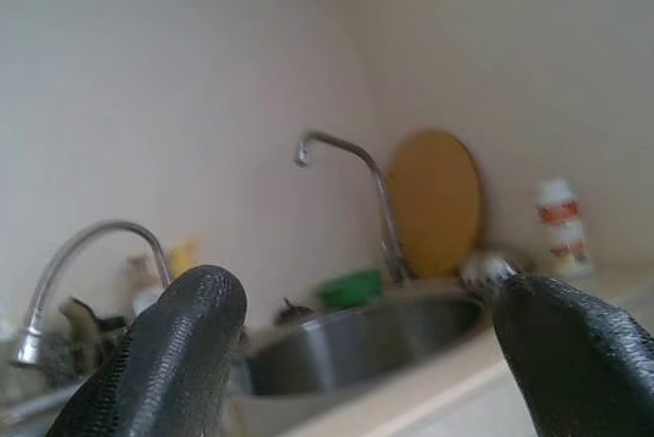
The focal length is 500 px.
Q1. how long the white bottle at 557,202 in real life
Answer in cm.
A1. 13.1 cm

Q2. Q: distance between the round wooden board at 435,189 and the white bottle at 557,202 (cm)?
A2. 25.7 cm

